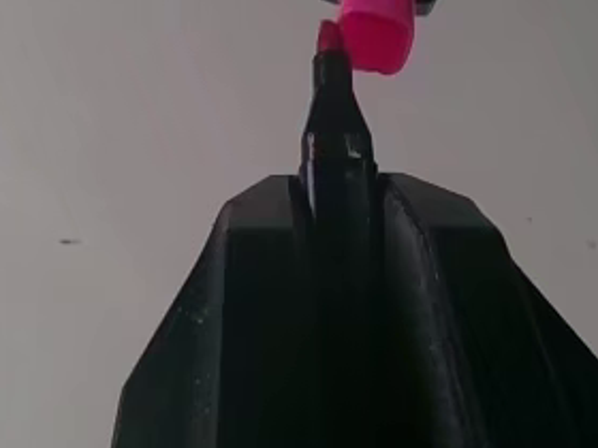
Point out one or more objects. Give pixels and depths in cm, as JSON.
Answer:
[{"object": "black marker", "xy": [334, 135], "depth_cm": 9.6}]

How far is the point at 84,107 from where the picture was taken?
22.7 cm

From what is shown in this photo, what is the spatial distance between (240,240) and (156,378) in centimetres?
1.6

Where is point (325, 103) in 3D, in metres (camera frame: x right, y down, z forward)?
(0.003, -0.015, 0.101)

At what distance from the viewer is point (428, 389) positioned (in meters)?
0.069

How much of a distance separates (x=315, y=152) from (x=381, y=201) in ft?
0.036

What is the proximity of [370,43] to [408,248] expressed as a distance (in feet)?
0.136

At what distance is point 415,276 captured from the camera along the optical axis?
0.075m

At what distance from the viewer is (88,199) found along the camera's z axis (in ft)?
0.694

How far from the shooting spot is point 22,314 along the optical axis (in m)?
0.196

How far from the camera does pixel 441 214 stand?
0.080 m

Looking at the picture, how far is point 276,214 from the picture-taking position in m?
0.083

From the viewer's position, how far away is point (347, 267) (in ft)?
0.277

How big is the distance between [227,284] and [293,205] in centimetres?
1.6

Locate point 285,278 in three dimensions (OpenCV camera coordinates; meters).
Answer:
(-0.001, 0.005, 0.073)
